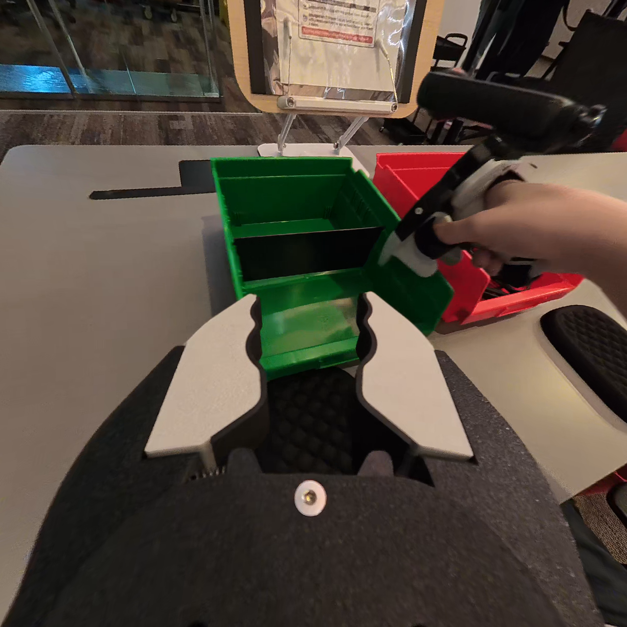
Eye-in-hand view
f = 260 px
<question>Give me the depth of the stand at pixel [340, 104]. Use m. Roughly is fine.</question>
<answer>It's roughly 0.43 m from the lens.</answer>
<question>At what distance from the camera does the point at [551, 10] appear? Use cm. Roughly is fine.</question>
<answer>Looks like 199 cm.</answer>
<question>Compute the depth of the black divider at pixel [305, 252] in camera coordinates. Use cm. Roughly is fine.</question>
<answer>The depth is 34 cm.</answer>
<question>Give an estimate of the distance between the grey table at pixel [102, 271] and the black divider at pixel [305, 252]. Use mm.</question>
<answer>Approximately 268 mm.</answer>
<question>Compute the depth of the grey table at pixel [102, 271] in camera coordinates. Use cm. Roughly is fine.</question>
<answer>Approximately 34 cm.</answer>
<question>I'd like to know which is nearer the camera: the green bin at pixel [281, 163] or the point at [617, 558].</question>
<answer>The green bin at pixel [281, 163] sits closer.</answer>
